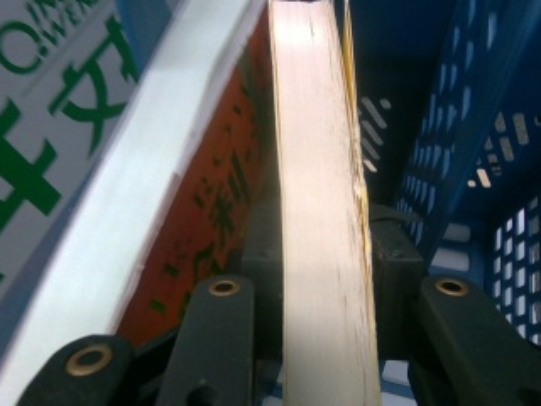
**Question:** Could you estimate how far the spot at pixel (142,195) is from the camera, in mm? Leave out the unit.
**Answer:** 77

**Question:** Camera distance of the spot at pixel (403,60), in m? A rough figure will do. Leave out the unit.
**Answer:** 0.18

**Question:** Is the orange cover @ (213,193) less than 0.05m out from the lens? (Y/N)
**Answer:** N.

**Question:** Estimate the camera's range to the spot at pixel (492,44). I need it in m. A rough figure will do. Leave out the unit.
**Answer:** 0.08

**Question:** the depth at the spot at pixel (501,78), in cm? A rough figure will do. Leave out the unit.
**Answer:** 7

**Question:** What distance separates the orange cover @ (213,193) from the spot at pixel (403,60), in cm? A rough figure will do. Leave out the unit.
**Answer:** 13

